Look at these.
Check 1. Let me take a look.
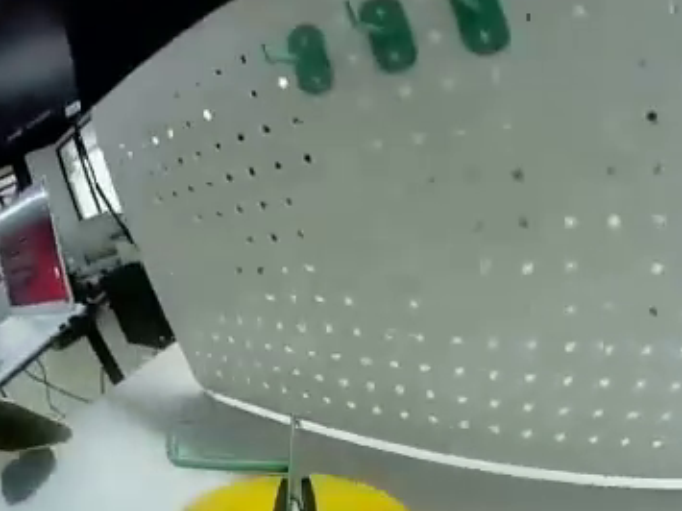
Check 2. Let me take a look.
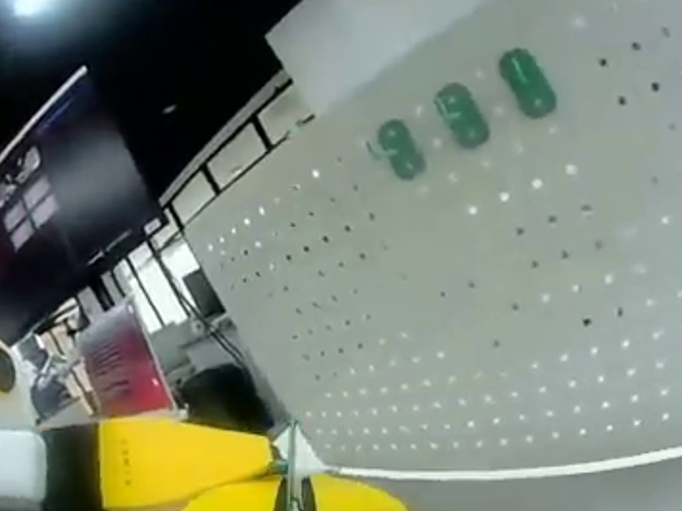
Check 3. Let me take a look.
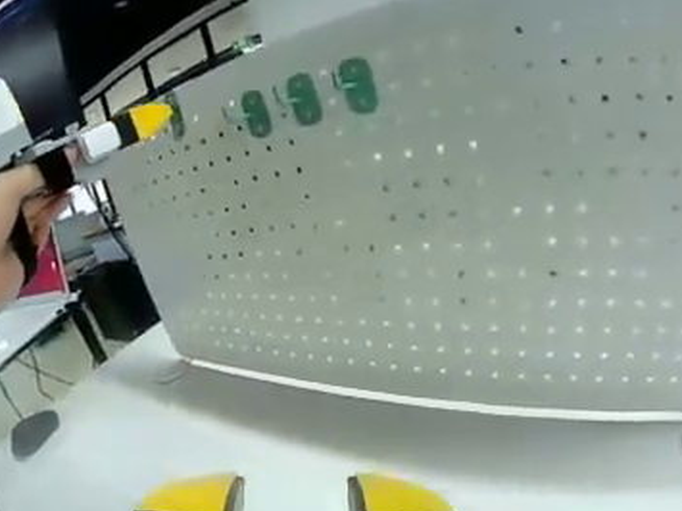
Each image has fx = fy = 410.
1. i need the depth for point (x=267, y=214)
roughly 39.4 centimeters
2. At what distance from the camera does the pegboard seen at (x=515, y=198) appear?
roughly 28.1 centimeters
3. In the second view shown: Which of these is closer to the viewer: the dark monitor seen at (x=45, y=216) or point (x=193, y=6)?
the dark monitor seen at (x=45, y=216)
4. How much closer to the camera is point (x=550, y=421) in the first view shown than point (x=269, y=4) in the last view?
233.9 centimeters
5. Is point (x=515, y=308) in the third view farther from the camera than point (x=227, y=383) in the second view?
nope
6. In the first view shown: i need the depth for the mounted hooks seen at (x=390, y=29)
roughly 19.5 centimeters
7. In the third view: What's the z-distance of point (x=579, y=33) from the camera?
roughly 20.9 centimeters
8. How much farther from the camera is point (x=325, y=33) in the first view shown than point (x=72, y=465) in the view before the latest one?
13.4 centimeters
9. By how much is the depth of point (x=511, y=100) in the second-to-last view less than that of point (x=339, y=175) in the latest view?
11.2 centimeters
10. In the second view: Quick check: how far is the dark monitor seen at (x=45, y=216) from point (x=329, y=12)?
roughly 270.9 centimeters
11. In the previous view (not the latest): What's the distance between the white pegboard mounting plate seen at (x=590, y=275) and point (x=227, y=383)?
roughly 266.6 centimeters
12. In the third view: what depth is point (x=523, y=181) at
roughly 27.4 centimeters
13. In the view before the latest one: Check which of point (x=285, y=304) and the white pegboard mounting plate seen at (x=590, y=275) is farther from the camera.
point (x=285, y=304)
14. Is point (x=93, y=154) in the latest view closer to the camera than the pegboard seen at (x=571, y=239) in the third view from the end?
nope
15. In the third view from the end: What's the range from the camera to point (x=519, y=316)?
roughly 22.7 centimeters
